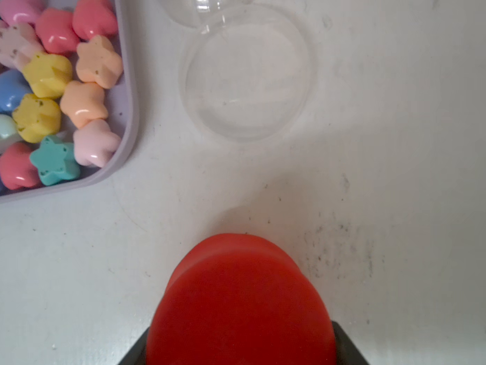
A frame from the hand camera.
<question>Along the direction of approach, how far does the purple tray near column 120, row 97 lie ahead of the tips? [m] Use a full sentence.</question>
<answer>In the pointing direction, the distance still to close between the jaws and the purple tray near column 120, row 97 is 0.083 metres.</answer>
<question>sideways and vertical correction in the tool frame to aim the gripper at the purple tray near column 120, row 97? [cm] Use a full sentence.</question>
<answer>Move the gripper 6.6 centimetres to the left and 8.0 centimetres up.</answer>
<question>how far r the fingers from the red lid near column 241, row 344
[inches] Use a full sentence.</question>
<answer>The Euclidean distance from the gripper fingertips to the red lid near column 241, row 344 is 1.1 inches.</answer>
